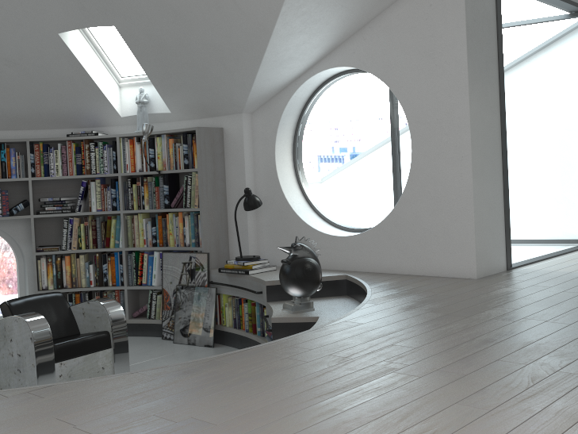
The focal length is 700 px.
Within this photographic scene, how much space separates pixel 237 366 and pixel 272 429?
827 mm

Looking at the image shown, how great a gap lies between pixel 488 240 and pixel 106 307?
2.97 metres

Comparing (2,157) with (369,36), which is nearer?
(369,36)

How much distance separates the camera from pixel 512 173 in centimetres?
2843

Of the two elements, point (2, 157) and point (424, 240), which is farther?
point (2, 157)

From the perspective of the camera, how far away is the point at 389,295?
4.80 meters

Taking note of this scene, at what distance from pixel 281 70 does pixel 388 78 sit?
3.09ft

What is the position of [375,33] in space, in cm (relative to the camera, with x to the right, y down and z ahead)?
(71, -151, 580)

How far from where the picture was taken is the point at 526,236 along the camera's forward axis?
28308mm

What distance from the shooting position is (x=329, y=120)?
36.6m

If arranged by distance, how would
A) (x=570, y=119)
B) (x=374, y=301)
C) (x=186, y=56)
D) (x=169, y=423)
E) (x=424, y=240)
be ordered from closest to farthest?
1. (x=169, y=423)
2. (x=374, y=301)
3. (x=424, y=240)
4. (x=186, y=56)
5. (x=570, y=119)

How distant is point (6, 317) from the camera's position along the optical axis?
486 centimetres

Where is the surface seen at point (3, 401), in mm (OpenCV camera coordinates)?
(-1118, 721, 2712)

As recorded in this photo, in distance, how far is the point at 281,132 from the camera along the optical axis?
6.63m

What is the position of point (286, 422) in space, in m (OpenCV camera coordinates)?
(-0.01, 0.69, 2.37)

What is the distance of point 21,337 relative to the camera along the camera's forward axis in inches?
187

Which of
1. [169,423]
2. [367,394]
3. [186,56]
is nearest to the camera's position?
[169,423]

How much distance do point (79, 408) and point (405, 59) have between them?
401 cm

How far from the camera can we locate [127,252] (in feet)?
23.3

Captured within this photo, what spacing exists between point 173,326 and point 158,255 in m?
0.73

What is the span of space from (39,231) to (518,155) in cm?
2425

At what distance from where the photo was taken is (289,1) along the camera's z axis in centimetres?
503

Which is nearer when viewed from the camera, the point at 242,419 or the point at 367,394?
the point at 242,419
